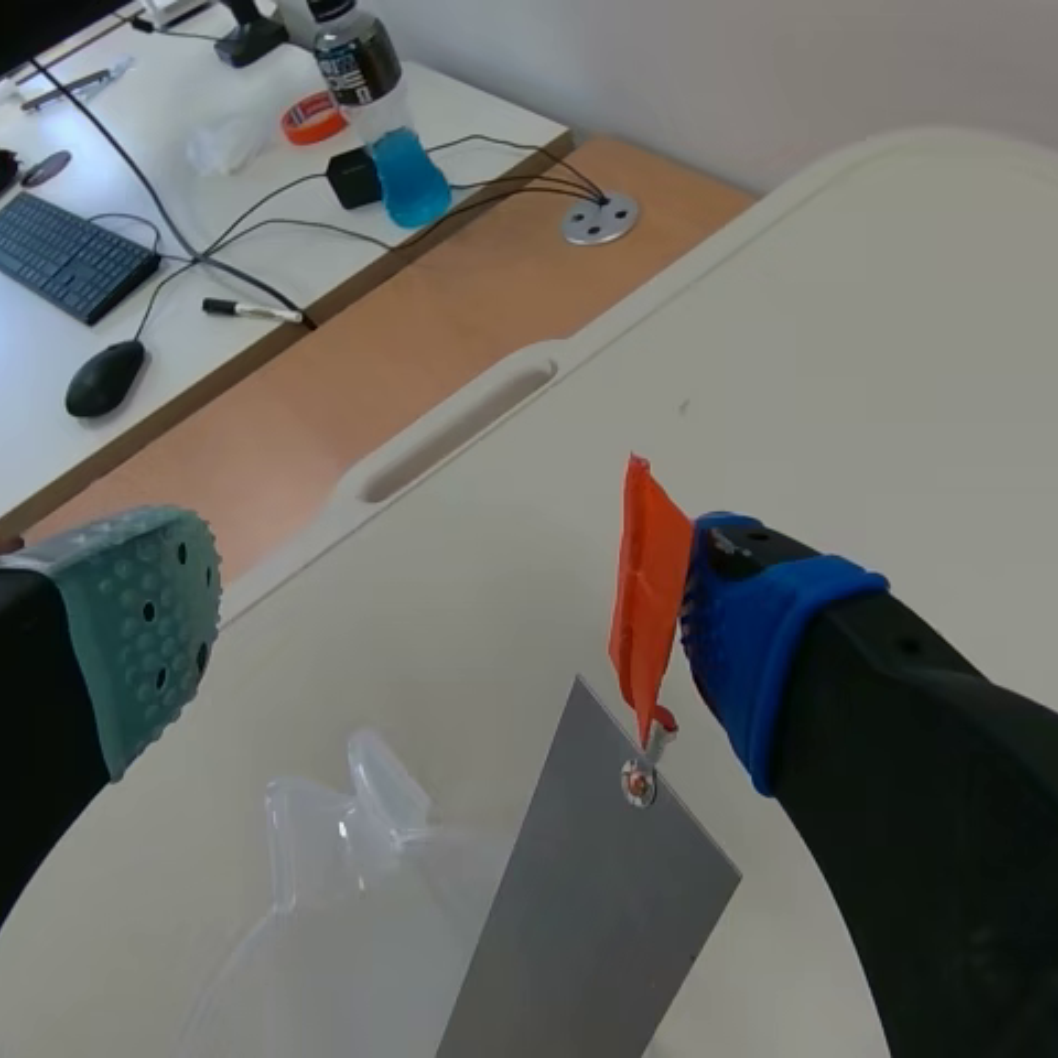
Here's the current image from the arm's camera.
the blue solution est. width - 0.06 meters
